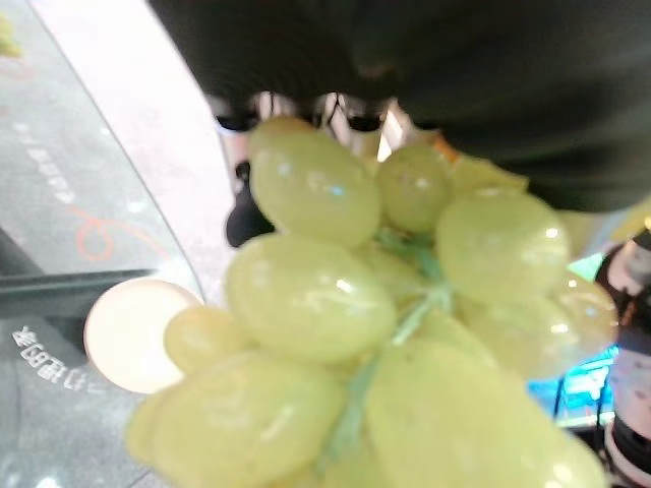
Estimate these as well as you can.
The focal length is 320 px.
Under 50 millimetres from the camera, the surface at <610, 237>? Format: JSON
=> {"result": false}
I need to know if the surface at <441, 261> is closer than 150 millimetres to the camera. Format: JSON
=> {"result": true}
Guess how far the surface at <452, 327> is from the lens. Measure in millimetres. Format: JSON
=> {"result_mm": 77}
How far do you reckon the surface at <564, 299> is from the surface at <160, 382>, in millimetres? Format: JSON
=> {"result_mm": 553}
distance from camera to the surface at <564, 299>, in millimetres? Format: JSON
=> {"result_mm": 81}
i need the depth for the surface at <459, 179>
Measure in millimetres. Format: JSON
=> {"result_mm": 88}
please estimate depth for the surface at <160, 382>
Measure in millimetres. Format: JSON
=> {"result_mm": 494}
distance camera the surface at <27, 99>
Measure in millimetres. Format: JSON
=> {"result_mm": 543}
